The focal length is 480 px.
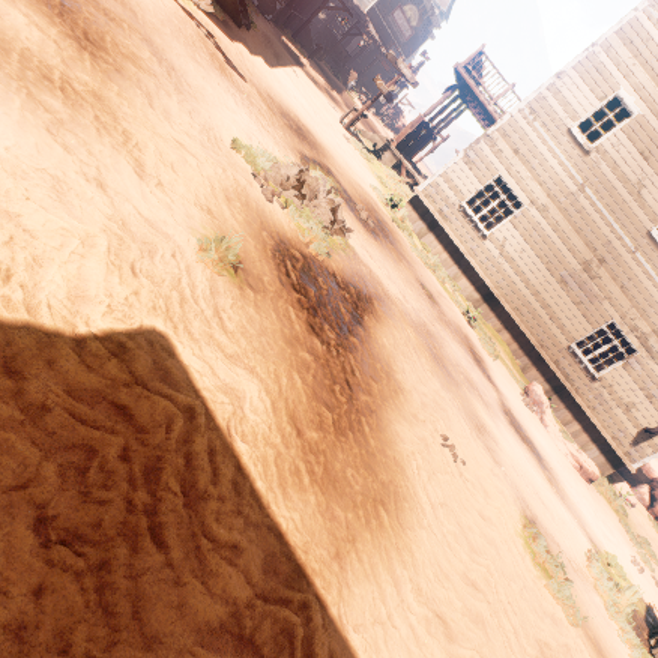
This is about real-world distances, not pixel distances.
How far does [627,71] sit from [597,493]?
12370 millimetres

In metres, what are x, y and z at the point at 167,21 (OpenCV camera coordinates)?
(-2.90, -5.52, 8.46)

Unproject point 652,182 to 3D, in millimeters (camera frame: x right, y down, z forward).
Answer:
(9773, -4443, 14436)

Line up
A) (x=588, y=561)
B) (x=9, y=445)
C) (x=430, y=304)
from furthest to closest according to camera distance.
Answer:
1. (x=430, y=304)
2. (x=588, y=561)
3. (x=9, y=445)

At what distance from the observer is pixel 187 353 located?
3.44m

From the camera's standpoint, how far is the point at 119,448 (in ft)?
8.41

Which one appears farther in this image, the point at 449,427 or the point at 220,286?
the point at 449,427

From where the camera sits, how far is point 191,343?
3.54 m

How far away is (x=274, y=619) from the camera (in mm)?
2687

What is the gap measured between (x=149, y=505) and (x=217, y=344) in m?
1.51

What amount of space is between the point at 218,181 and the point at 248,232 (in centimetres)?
80

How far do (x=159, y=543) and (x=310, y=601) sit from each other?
1073 mm

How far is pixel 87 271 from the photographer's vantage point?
3.15 meters

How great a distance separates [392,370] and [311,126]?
30.9ft

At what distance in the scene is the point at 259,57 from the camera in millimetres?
13550

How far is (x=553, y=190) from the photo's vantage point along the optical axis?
15.3 metres

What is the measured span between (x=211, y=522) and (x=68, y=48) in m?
4.96

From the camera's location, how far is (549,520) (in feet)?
27.8

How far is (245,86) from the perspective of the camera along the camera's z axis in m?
10.1

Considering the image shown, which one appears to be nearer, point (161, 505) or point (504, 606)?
point (161, 505)

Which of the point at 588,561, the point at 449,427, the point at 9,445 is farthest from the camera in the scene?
the point at 588,561

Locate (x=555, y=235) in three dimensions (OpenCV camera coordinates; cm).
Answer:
(734, -307, 1556)

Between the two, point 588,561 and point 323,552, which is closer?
point 323,552
